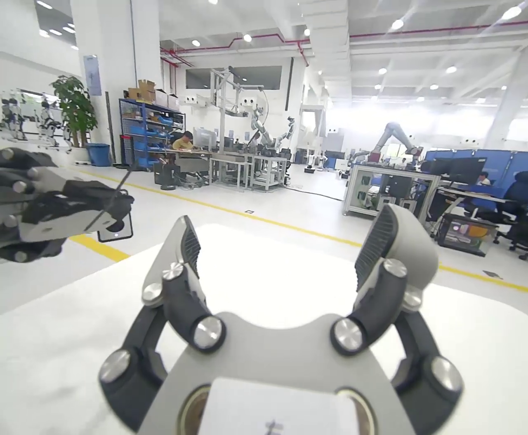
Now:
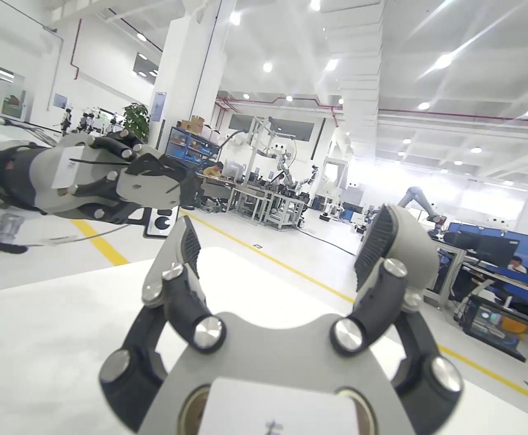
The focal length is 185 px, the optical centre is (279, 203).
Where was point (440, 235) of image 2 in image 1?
[418, 166]
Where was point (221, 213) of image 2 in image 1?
[205, 186]
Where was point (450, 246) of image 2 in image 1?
[426, 175]
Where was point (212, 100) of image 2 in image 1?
[157, 56]
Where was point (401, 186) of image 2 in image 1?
[379, 123]
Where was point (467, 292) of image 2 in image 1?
[442, 212]
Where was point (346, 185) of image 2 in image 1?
[326, 133]
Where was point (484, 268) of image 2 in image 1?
[456, 189]
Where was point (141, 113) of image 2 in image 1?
[75, 88]
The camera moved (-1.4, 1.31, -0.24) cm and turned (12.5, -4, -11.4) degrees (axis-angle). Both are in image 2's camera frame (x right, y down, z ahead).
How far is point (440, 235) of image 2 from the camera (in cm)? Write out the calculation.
Match in image 1: (418, 166)
Lens distortion: small
Without the rotation = (418, 166) rotated by (-12.5, 4, 11.4) degrees = (440, 237)
Disparity in y = 237 - 235 = 2 px, too small to triangulate
Estimated depth ~ 321.7 cm
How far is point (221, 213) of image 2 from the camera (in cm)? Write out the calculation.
Match in image 1: (205, 186)
Lens distortion: small
Without the rotation = (205, 186) rotated by (-12.5, 4, 11.4) degrees = (221, 214)
Disparity in y = 214 - 213 = 1 px, too small to triangulate
Estimated depth ~ 411.1 cm
